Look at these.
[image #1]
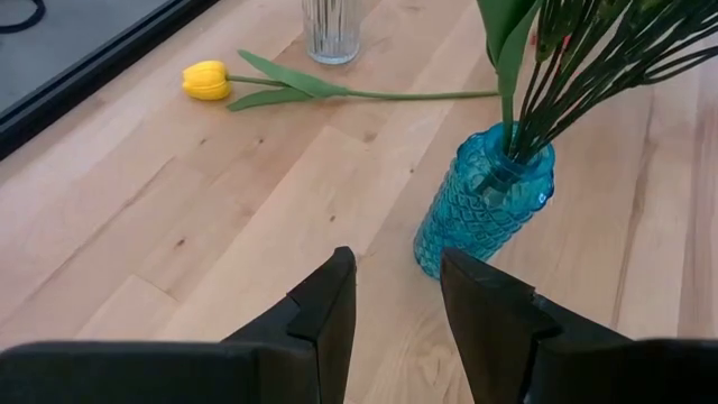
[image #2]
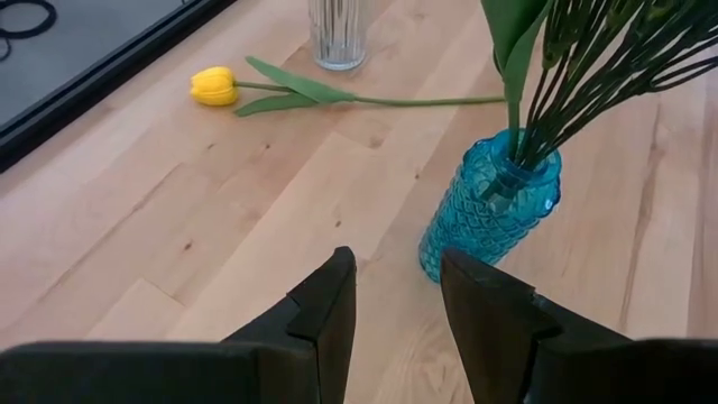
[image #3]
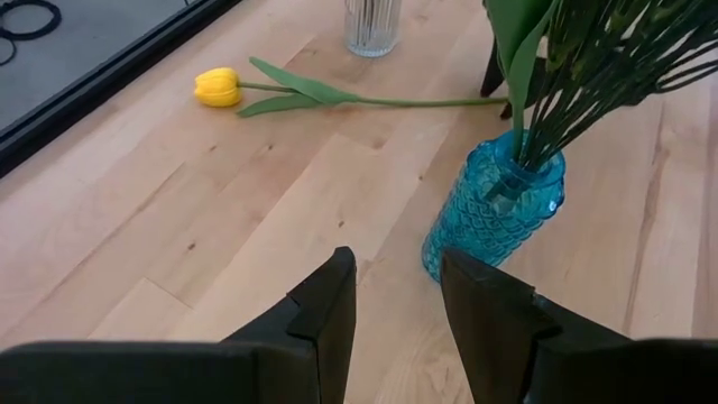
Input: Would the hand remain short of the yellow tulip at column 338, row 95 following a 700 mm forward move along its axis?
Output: no
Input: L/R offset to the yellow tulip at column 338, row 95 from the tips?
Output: 35 mm left.
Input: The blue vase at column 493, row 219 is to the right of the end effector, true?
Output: yes
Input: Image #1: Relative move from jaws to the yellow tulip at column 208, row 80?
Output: 154 mm left, 50 mm up and 259 mm forward, gripper frame.
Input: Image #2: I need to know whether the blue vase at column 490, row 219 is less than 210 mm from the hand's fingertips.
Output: yes
